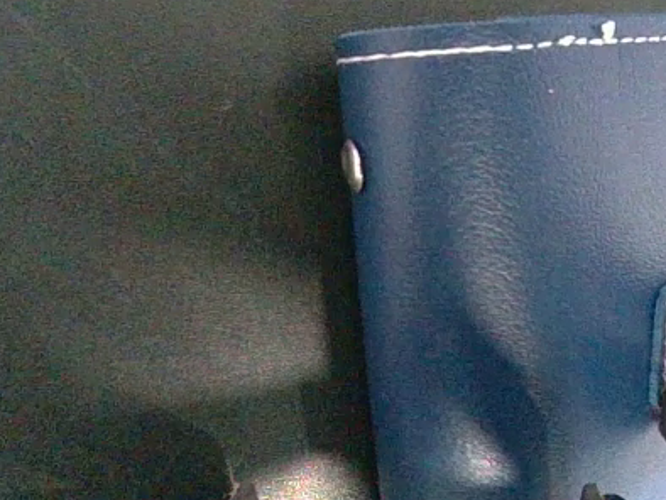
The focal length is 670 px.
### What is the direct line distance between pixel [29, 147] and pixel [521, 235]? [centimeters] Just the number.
6.1

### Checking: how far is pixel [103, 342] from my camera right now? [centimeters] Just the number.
8.6

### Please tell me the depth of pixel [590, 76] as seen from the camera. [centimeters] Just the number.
8.9

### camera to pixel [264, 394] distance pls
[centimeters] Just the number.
9.7

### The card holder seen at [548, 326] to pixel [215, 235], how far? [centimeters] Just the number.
4.9

